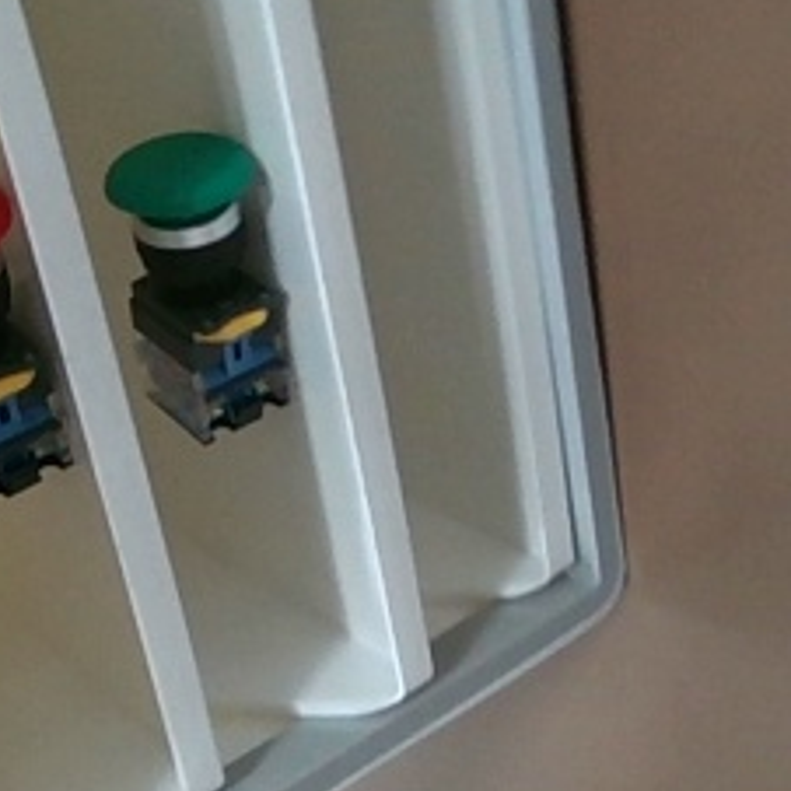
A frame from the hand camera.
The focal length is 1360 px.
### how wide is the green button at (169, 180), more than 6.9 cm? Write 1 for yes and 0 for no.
0

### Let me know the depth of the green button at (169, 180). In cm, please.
34.4 cm

